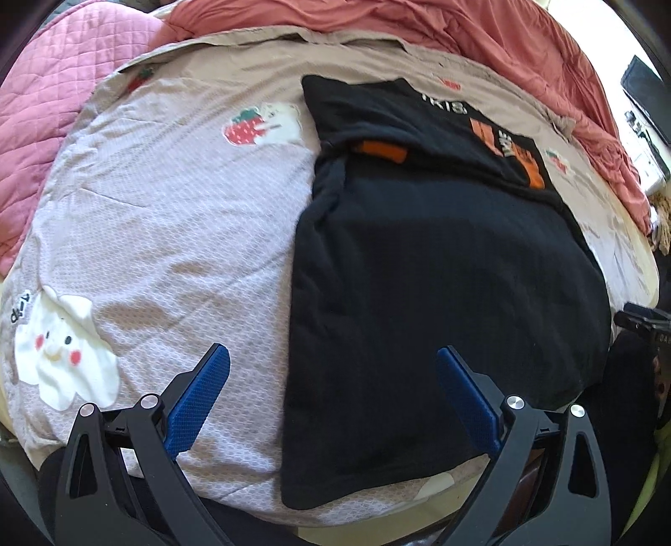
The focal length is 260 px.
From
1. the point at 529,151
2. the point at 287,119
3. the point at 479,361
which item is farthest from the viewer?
the point at 529,151

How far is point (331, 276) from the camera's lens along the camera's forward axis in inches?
5.99

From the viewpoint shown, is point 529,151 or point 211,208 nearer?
point 211,208

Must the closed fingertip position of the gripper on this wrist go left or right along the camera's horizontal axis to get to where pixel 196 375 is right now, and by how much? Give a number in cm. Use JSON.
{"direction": "left", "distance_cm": 5.1}

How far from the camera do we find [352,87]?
25.4 cm

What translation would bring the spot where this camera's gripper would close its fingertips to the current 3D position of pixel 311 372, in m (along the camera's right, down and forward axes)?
(-0.012, 0.018, 0.004)

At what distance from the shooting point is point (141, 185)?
0.186 metres

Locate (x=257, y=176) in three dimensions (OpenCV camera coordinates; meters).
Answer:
(-0.067, -0.087, 0.207)

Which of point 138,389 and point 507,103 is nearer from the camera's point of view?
point 138,389

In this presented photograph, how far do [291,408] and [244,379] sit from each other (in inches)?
1.27

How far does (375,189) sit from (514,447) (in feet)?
0.624

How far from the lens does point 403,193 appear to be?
198mm

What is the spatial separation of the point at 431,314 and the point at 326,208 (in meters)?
0.100

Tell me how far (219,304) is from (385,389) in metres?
0.113

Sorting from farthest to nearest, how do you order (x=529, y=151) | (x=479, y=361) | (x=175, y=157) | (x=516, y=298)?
(x=529, y=151)
(x=175, y=157)
(x=516, y=298)
(x=479, y=361)

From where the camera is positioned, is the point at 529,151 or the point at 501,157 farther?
the point at 529,151

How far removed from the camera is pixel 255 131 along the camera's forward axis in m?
0.236

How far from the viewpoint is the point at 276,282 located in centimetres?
16.4

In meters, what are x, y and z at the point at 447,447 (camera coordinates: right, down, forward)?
(0.076, 0.113, 0.131)

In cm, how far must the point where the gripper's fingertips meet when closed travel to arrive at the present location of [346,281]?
4.0

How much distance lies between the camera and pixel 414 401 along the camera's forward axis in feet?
0.456

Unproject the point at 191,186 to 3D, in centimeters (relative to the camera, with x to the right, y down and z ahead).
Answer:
(-12.4, -7.9, 19.1)

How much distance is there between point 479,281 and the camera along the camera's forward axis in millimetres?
176

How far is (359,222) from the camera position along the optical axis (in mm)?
173

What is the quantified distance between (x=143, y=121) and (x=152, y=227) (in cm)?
20.5

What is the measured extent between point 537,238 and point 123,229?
0.400 metres

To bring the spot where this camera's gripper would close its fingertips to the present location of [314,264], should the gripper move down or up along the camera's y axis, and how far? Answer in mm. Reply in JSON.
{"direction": "up", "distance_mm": 42}
